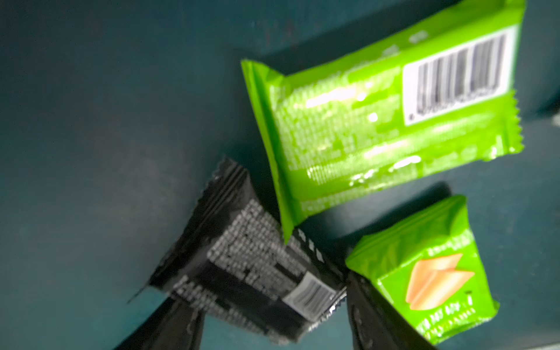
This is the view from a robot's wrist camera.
<question>In the image, which direction should the green packet at 364,121 be nudged to increase its distance from the black packet at 251,272, left or right?
A. right
B. left</question>
<answer>A</answer>
<question>In this frame rotated by 180 degrees, is the green packet at 364,121 to the left or right of the black packet at 251,272?
A. left
B. right</question>
<answer>A</answer>
